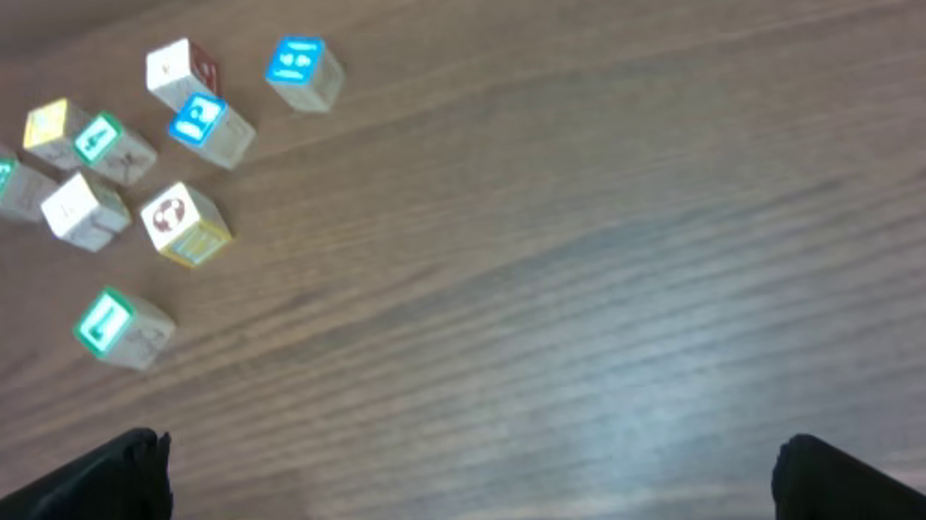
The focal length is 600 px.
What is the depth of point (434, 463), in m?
0.27
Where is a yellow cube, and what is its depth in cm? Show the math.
Position in the image: (189, 231)
Endpoints: (161, 193), (207, 257)
Apparent size = √((207 - 161)² + (257 - 193)²) = 79 px
Physical size ≈ 4.3 cm
Distance = focal length × physical size / apparent size = 600 × 4.3 / 79 = 32.7 cm
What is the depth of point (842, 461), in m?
0.08
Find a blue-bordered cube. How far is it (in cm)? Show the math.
Position in the image: (303, 74)
Endpoints: (273, 53), (338, 91)
Apparent size = √((338 - 273)² + (91 - 53)²) = 75 px
Physical size ≈ 4.2 cm
Distance = focal length × physical size / apparent size = 600 × 4.2 / 75 = 33.6 cm
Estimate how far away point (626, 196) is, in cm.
29.6
